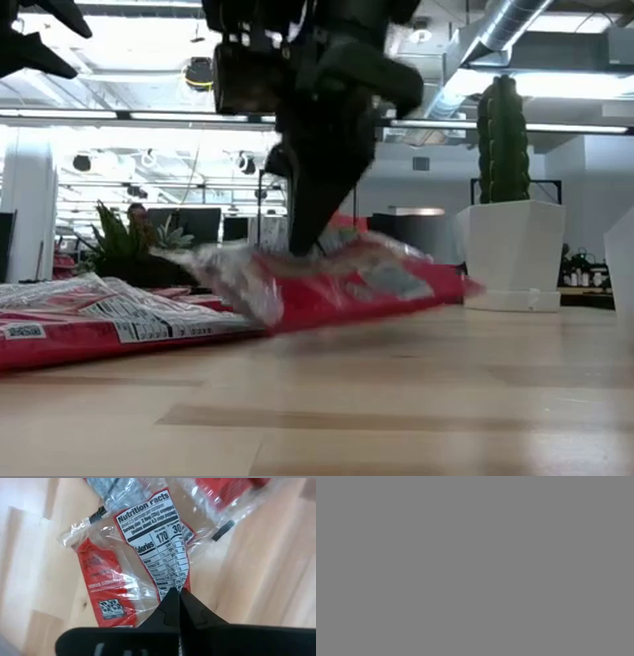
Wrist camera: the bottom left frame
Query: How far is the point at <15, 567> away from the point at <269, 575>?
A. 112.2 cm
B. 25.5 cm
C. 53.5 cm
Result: B.
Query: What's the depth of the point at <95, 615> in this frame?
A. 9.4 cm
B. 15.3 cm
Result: B.
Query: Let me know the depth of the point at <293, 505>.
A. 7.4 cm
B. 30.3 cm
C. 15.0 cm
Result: C.
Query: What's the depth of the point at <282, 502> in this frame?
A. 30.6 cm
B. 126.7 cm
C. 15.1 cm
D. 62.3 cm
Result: C.
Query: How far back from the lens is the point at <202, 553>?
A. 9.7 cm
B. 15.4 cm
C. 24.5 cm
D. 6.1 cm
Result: B.
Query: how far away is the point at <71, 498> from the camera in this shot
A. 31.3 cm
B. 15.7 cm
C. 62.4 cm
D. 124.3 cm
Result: B.
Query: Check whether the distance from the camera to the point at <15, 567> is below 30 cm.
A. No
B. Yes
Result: B.
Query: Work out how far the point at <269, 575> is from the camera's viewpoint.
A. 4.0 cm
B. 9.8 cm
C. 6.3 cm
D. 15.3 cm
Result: D.
